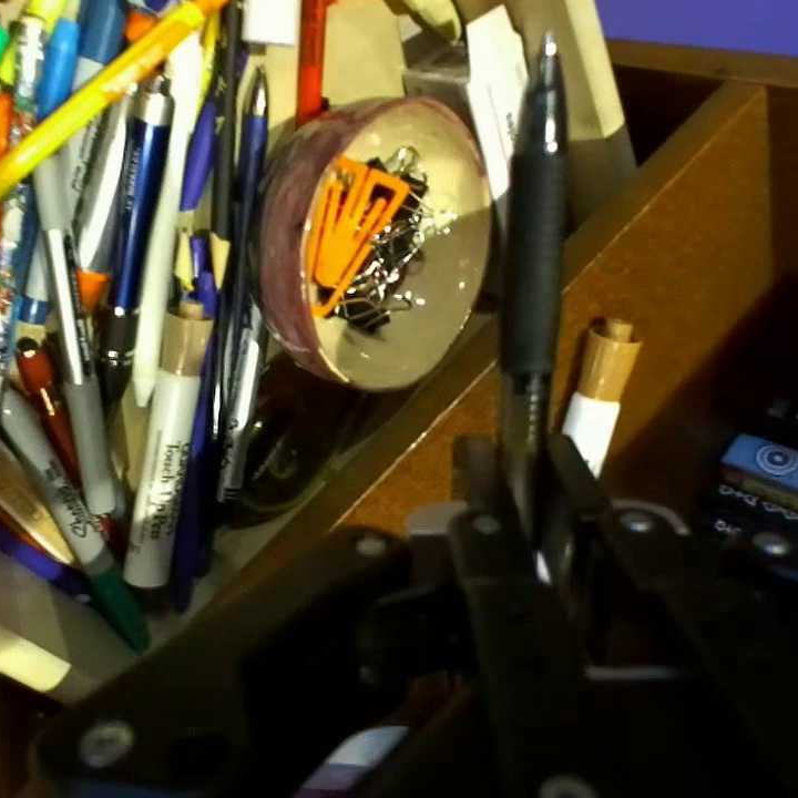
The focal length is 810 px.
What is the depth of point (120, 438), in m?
0.314
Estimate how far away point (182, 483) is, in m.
0.319
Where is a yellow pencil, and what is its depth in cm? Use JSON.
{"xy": [130, 68], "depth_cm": 25.3}
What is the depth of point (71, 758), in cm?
8.2
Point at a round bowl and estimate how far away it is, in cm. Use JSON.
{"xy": [377, 361], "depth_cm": 33.2}
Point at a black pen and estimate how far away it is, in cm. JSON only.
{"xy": [529, 319], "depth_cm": 15.2}
